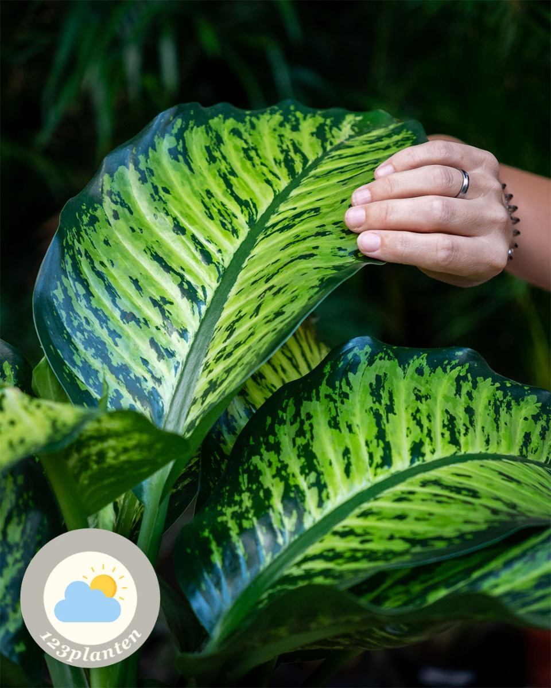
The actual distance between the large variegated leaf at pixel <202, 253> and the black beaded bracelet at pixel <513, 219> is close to twenty-seven centimetres.
